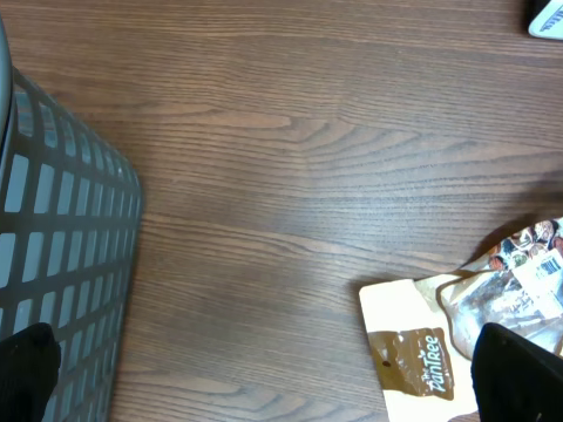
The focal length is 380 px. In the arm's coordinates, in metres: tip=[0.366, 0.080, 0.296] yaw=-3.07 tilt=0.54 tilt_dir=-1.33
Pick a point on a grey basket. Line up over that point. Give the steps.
Grey basket: pixel (6, 203)
Spot straight below the gripper: (272, 267)
Error right in the picture ≈ -0.110 m
Error up in the picture ≈ 0.041 m
Picture right, in the arm's axes = (cos(yaw), sin(yaw)) = (cos(-3.07), sin(-3.07)) = (-0.997, -0.072)
Picture up, in the arm's axes = (-sin(yaw), cos(yaw)) = (0.072, -0.997)
Move = error right * picture right + error up * picture up = -0.110 * (-0.997, -0.072) + 0.041 * (0.072, -0.997) = (0.113, -0.033) m
Target = tip + move = (0.366, 0.080) + (0.113, -0.033) = (0.479, 0.047) m
Distance to move = sqrt(0.113^2 + (-0.033)^2) = 0.118 m
Already lined up (within 0.02 m)? 0.118 >= 0.02, so no
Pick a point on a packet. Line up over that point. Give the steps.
Packet: pixel (511, 288)
Spot straight below the gripper: (272, 267)
Error right in the picture ≈ 0.215 m
Error up in the picture ≈ -0.013 m
Picture right, in the arm's axes = (cos(yaw), sin(yaw)) = (cos(-3.07), sin(-3.07)) = (-0.997, -0.072)
Picture up, in the arm's axes = (-sin(yaw), cos(yaw)) = (0.072, -0.997)
Move = error right * picture right + error up * picture up = 0.215 * (-0.997, -0.072) + (-0.013) * (0.072, -0.997) = (-0.215, -0.003) m
Target = tip + move = (0.366, 0.080) + (-0.215, -0.003) = (0.151, 0.077) m
Distance to move = sqrt((-0.215)^2 + (-0.003)^2) = 0.215 m
Already lined up (within 0.02 m)? 0.215 >= 0.02, so no
